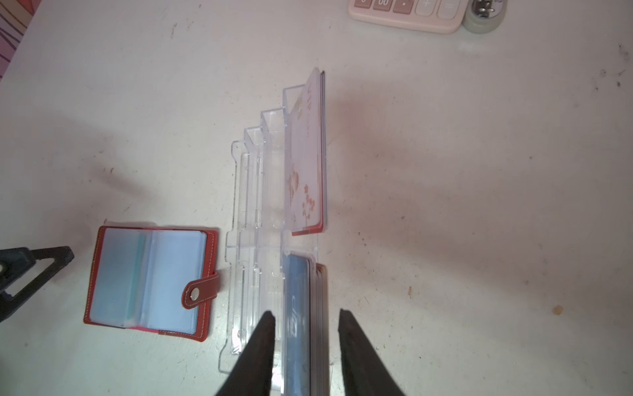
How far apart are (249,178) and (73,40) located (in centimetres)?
39.2

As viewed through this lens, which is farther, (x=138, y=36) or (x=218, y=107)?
(x=138, y=36)

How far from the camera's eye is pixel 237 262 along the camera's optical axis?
0.23 m

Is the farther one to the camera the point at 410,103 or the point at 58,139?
the point at 58,139

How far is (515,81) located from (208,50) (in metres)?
0.35

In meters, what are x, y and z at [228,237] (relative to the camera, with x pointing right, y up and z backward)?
(-0.082, -0.041, -0.241)

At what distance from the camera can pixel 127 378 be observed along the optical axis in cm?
23.6

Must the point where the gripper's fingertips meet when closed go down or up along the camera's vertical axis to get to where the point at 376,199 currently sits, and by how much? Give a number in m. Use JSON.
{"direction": "up", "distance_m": 0.048}

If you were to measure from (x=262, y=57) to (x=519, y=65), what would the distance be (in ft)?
0.89

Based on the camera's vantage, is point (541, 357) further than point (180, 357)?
No

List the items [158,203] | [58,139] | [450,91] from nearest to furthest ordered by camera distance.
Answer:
[450,91], [158,203], [58,139]

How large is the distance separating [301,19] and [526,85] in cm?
24.7

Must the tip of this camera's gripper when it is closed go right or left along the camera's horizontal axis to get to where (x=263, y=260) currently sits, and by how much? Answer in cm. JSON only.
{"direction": "left", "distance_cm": 4.0}

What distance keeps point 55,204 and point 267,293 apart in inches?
12.59

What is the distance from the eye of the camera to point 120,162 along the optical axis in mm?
289

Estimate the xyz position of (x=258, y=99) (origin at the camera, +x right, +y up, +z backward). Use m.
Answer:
(-0.054, 0.109, -0.264)

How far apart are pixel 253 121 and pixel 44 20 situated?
0.45 metres

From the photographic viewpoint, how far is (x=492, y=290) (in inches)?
7.30

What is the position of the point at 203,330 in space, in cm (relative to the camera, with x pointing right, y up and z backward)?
(-10.1, -12.6, -22.3)

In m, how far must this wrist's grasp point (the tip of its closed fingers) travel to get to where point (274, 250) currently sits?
0.14

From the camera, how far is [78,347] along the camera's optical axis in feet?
0.83

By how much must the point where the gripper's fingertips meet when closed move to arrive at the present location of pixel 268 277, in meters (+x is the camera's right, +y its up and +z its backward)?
(-0.034, -0.025, -0.130)

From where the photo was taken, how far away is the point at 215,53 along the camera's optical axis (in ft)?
0.95

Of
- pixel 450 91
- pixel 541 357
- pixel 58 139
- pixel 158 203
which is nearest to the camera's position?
pixel 541 357

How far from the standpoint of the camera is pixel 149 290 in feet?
0.78

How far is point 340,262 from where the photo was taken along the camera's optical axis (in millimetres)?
213

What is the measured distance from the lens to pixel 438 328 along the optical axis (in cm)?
18.8
